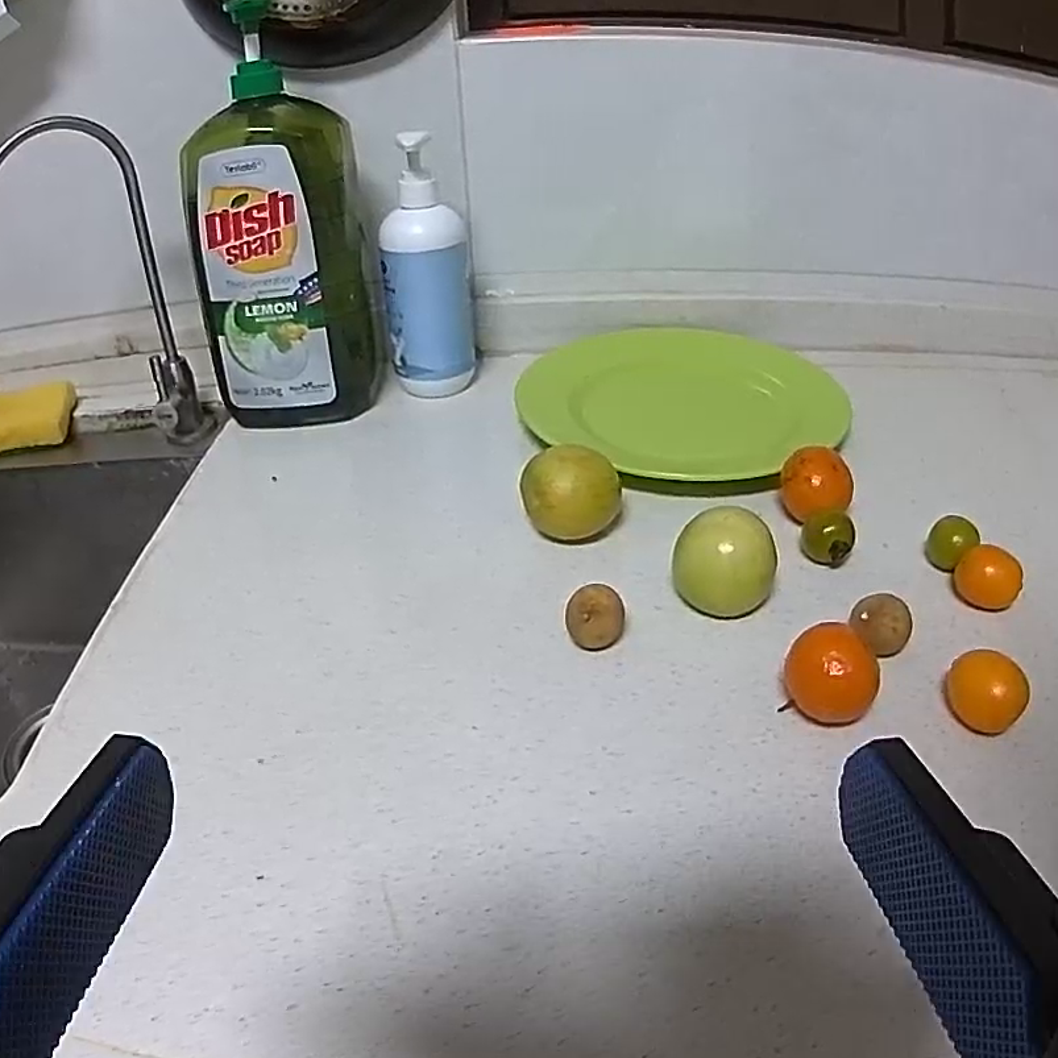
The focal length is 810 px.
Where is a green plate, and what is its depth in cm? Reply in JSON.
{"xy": [672, 399], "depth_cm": 54.0}
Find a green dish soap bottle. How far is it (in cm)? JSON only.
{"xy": [269, 167], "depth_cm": 44.6}
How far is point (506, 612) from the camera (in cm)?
37.8
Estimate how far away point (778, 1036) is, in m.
0.20
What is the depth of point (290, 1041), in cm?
20.7
